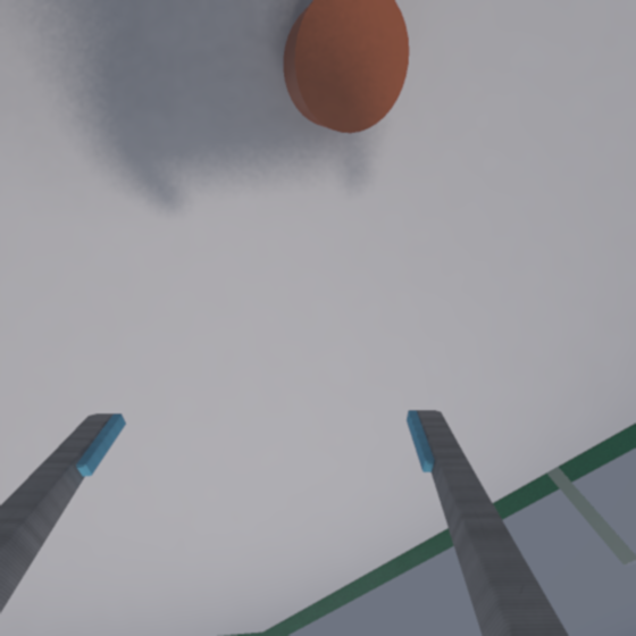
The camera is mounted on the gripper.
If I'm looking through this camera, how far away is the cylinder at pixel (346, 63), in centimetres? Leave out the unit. 12
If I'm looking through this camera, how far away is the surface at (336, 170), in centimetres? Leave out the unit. 17
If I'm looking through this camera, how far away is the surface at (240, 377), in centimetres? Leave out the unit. 25
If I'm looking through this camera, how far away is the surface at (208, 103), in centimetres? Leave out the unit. 14
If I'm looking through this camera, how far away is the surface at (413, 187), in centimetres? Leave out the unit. 19
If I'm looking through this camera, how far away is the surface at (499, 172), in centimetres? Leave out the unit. 19
